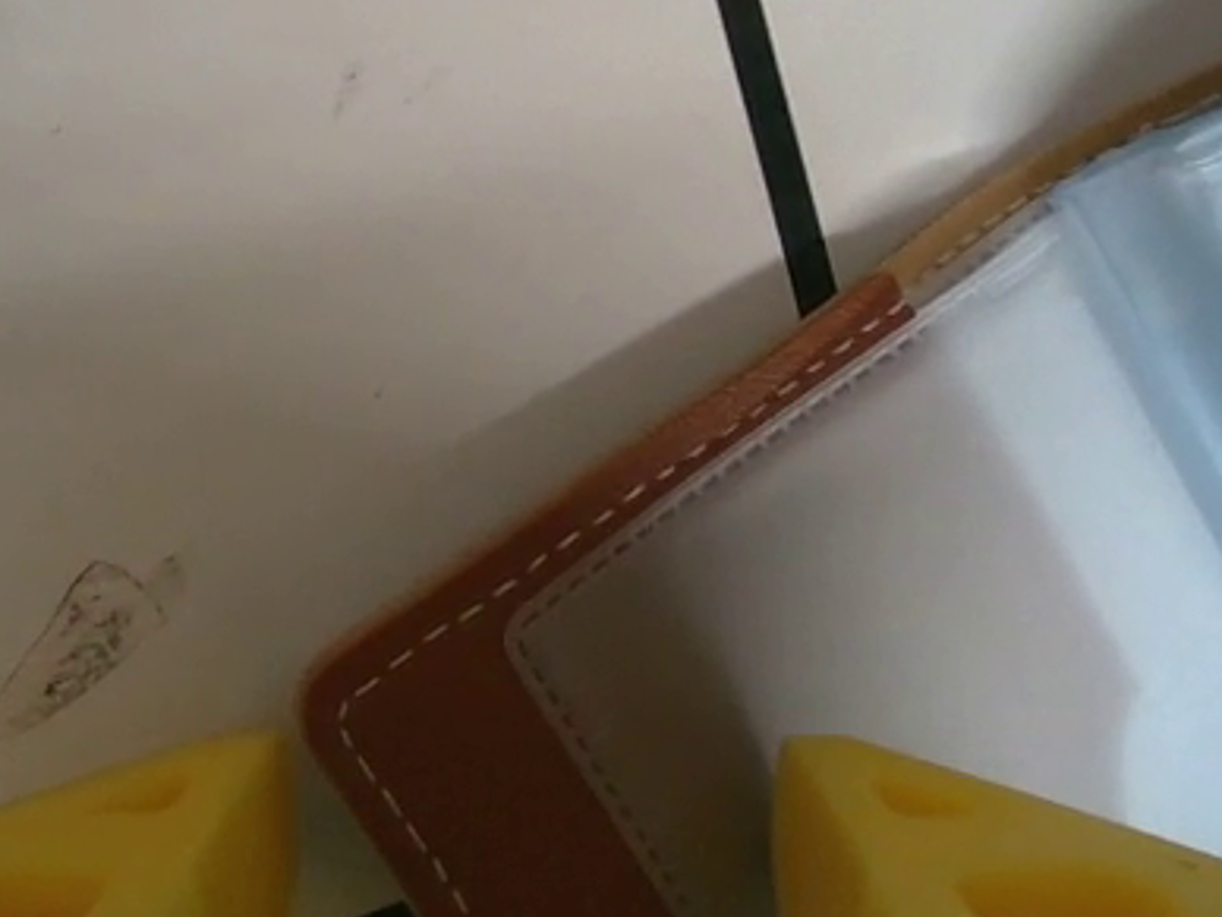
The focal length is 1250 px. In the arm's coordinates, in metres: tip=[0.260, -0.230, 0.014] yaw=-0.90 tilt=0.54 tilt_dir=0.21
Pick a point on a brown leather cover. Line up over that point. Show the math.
Brown leather cover: at (429, 732)
Going straight down, the gripper lands at: (520, 772)
Error right in the picture ≈ -0.007 m
Error up in the picture ≈ 0.004 m
Picture right, in the arm's axes = (cos(yaw), sin(yaw)) = (cos(-0.90), sin(-0.90)) = (0.622, -0.783)
Picture up, in the arm's axes = (-sin(yaw), cos(yaw)) = (0.783, 0.622)
Move = error right × picture right + error up × picture up = -0.007 × (0.622, -0.783) + 0.004 × (0.783, 0.622) = (-0.001, 0.008) m
Target = tip + move = (0.260, -0.230) + (-0.001, 0.008) = (0.259, -0.222) m
Length of the move = √((-0.001)² + 0.008²) = 0.008 m
Lined up to begin with (within 0.02 m)? 0.008 < 0.02, so yes
